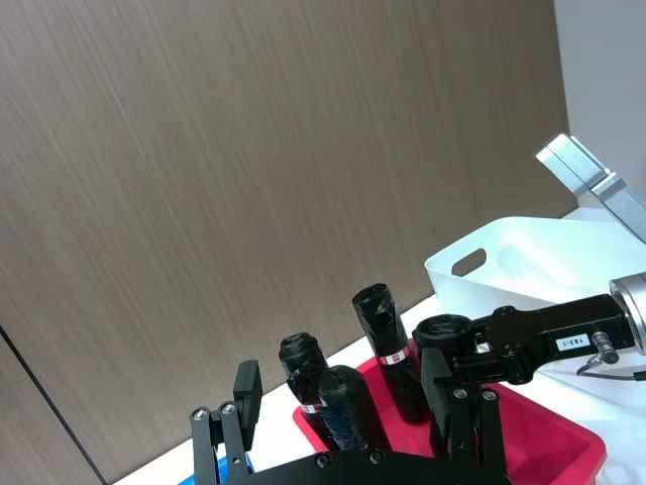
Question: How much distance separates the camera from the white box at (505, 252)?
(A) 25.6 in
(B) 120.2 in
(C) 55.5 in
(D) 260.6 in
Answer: A

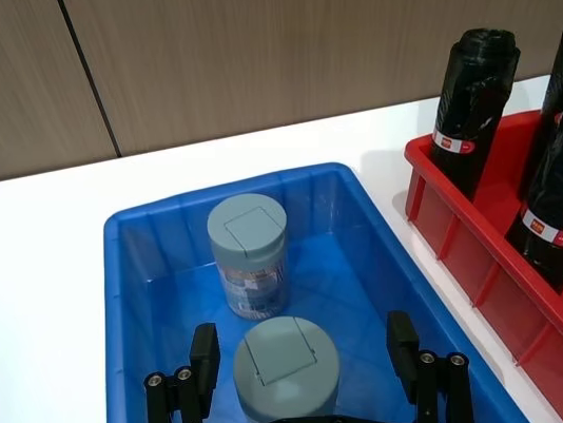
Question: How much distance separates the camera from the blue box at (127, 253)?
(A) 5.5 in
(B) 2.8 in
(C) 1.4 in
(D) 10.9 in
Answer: D

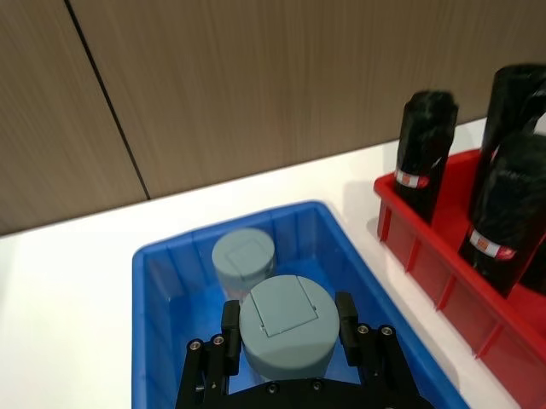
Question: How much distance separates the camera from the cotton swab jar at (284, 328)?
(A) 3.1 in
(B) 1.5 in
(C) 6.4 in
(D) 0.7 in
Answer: C

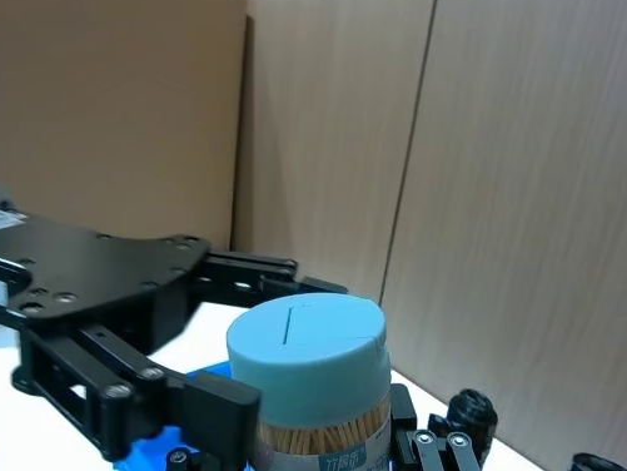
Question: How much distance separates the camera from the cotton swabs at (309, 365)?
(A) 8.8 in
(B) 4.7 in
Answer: B

